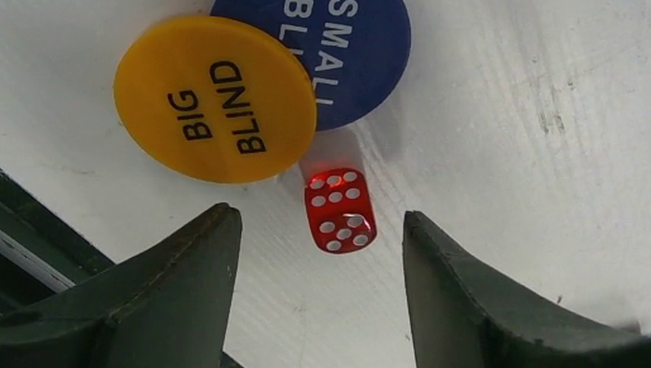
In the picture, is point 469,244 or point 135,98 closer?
point 135,98

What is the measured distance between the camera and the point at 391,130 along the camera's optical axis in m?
0.149

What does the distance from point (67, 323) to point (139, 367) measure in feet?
0.043

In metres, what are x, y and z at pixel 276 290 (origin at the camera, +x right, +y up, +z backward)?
(-0.017, -0.036, -0.190)

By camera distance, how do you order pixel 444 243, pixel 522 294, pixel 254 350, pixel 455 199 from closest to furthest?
pixel 522 294 → pixel 444 243 → pixel 455 199 → pixel 254 350

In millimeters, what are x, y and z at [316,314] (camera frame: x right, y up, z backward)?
(-3, -47, -202)

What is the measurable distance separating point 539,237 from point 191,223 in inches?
4.61

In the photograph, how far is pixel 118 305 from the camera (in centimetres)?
8.1

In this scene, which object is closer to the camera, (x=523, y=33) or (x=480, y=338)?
(x=480, y=338)

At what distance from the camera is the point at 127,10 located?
0.397ft

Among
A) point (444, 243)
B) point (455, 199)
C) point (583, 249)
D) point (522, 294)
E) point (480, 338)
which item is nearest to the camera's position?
point (480, 338)

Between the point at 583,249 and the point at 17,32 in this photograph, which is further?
the point at 583,249

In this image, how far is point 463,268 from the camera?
0.322 feet

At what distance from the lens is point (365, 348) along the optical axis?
21.8 centimetres

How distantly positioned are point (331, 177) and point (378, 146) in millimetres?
16

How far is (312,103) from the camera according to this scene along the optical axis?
131mm

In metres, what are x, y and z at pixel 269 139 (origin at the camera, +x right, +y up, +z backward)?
(-0.014, 0.011, -0.138)

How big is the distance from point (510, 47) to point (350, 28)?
0.042m

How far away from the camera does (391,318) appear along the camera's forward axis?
0.207 meters

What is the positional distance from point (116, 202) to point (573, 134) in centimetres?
13.3

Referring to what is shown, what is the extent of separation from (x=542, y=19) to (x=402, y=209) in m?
0.068

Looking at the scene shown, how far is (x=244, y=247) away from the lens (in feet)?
0.574

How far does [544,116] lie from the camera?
0.491 feet
